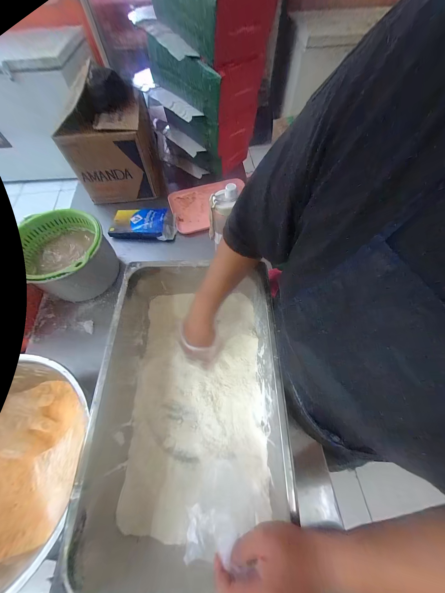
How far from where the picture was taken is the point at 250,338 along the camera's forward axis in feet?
1.66

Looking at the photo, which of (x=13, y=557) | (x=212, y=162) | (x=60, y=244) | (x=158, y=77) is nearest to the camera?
(x=13, y=557)

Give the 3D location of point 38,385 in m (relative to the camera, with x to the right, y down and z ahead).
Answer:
(-0.425, 0.204, 0.480)

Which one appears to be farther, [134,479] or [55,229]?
[55,229]

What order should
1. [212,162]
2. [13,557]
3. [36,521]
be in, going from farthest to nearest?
[212,162] → [36,521] → [13,557]

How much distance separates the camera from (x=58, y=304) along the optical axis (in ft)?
1.98

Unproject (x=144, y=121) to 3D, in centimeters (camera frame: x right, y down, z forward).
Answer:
(-31.3, -70.5, 83.8)

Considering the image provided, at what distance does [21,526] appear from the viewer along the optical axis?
0.38 metres

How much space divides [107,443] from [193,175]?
927mm

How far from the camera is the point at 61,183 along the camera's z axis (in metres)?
2.05

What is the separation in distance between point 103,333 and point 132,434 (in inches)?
10.43

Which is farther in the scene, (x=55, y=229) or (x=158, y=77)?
(x=158, y=77)

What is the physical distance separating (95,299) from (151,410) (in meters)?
0.35

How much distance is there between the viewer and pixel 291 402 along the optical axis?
305 mm

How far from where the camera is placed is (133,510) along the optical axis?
385 mm

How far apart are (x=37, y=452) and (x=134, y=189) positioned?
77.9 cm

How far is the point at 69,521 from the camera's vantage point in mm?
293

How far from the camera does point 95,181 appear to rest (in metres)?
0.71

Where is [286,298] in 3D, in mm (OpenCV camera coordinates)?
(92, 3, 301)

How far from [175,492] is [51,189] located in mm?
2691

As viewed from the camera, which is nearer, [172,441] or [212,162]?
[172,441]

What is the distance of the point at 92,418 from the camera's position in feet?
1.13

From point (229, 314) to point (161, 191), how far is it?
1.864 feet
